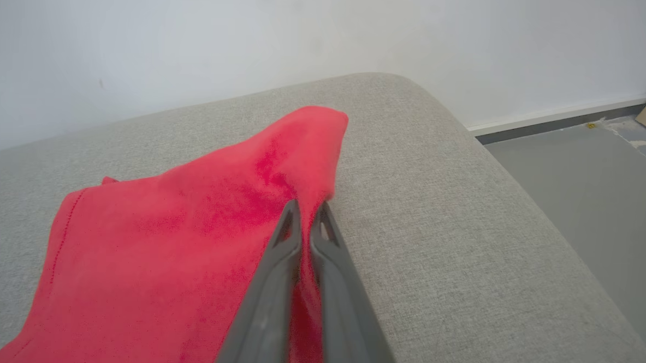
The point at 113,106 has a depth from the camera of 18.0 in.
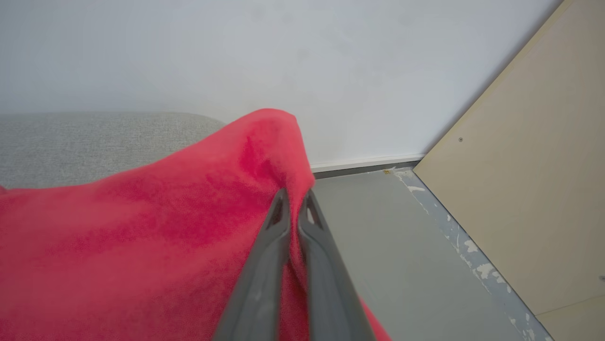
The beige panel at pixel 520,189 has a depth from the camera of 21.1 in.
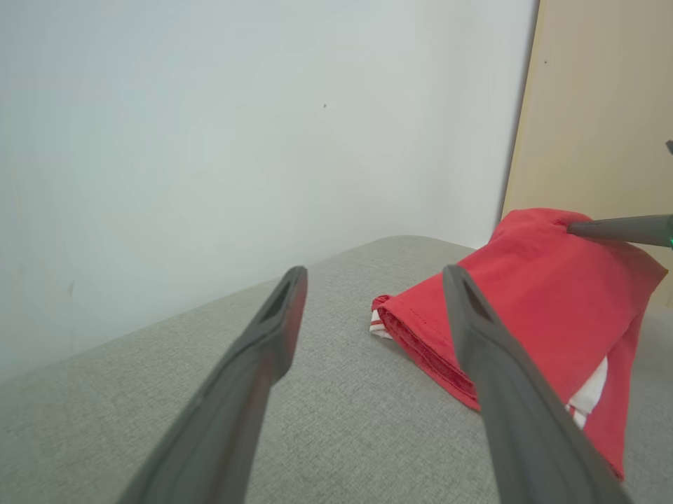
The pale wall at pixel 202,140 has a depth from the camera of 18.2 in.
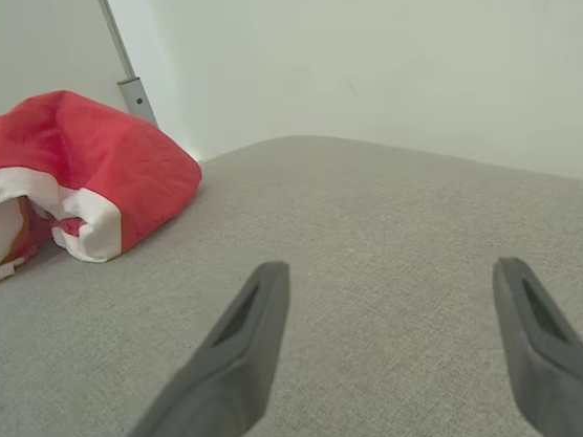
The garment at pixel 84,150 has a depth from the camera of 18.5 in.
